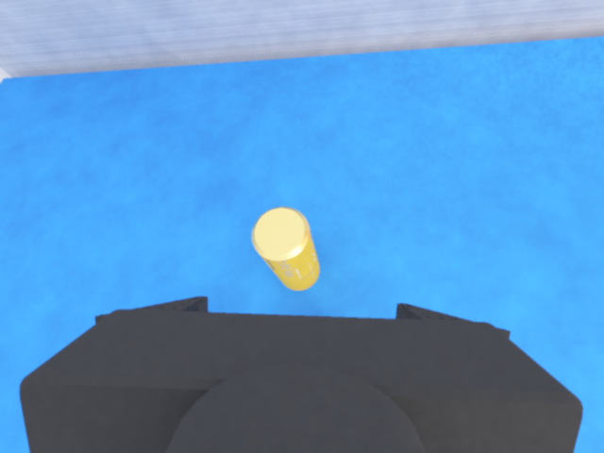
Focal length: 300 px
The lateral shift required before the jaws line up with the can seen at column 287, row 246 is 1.4 centimetres to the left.
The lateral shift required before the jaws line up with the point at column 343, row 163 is 5.7 centimetres to the right.
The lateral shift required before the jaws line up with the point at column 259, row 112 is 7.9 centimetres to the left.
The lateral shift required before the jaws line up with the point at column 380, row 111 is 12.0 centimetres to the right.
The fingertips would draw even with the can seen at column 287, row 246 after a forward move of 9.6 centimetres.
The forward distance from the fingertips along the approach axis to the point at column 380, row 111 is 35.1 centimetres.
